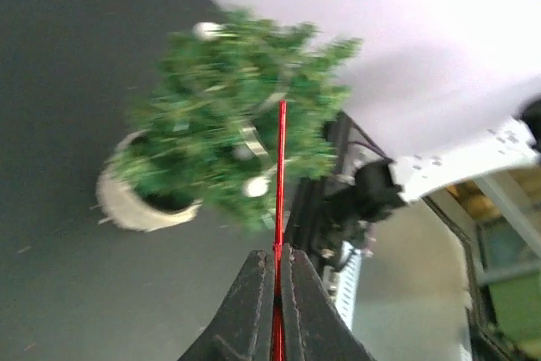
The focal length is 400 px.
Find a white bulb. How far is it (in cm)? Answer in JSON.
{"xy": [257, 187], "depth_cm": 31.0}
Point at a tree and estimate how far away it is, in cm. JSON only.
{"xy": [208, 122], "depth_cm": 27.5}
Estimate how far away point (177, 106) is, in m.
0.267
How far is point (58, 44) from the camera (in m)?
0.486
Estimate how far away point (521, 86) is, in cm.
79.1
